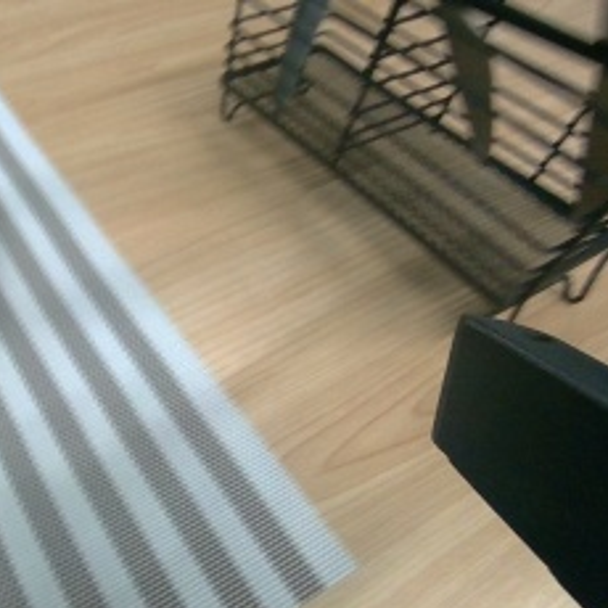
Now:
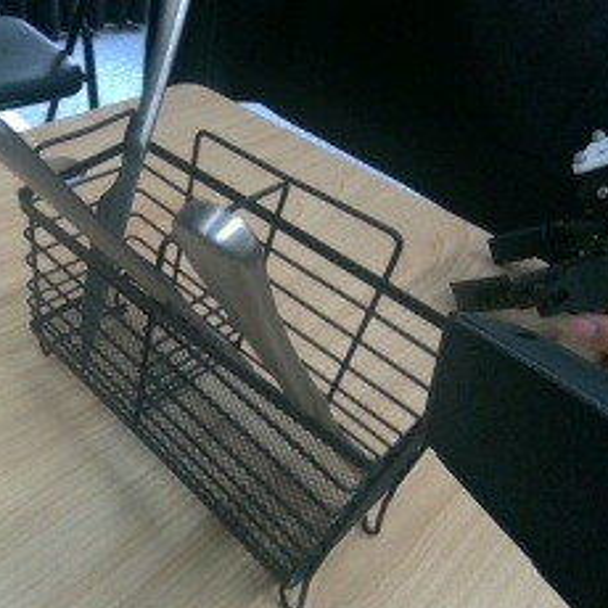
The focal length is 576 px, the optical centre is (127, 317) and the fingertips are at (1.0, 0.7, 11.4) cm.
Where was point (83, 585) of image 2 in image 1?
[274, 302]
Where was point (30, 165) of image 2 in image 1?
out of view
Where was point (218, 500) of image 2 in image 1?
[434, 241]
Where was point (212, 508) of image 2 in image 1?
[429, 246]
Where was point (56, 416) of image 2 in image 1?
[239, 171]
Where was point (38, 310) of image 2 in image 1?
[233, 66]
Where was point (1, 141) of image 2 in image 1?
out of view
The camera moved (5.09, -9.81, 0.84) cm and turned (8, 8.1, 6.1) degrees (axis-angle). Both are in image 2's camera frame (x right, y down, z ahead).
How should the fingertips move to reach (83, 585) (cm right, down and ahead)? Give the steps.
Match in image 1: (274, 302)
Lens distortion: small
Corrected for the turn = (274, 302) rotated by (-8, -8.1, -6.1) degrees = (192, 371)
Parallax in y = 371 - 585 = -214 px
Pixels from centre = 371 - 317 = 54 px
Depth = (focal length * move down - pixels from centre * move ahead) / parallax = (576 * (-9.81) - 54 * 0.84) / (-214) = (-5650.56 - 45.36) / (-214) = -5695.92 / (-214) = 26.6 cm
Right of the camera = (x - centre x) * depth / focal length = (83 - 127) * 26.6 / 576 = -2.0 cm
Down from the camera = (y - centre y) * depth / focal length = (585 - 317) * 26.6 / 576 = 12.4 cm
From the fingertips = (right, down, depth) - fingertips = (-2.0, 12.4, 26.6) - (1.0, 0.7, 11.4) = (-3.0, 11.7, 15.2) cm
Between the fingers? no
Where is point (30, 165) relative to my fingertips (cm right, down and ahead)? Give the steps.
Match in image 1: out of view, so can't triangulate
Depth by eye ≈ 15.4 cm
Right of the camera = (x - centre x) * depth / focal length = (30 - 127) * 15.4 / 576 = -2.6 cm
Down from the camera = (y - centre y) * depth / focal length = (165 - 317) * 15.4 / 576 = -4.1 cm
From the fingertips = (right, down, depth) - fingertips = (-2.6, -4.1, 15.4) - (1.0, 0.7, 11.4) = (-3.6, -4.8, 4.0) cm
Between the fingers? no
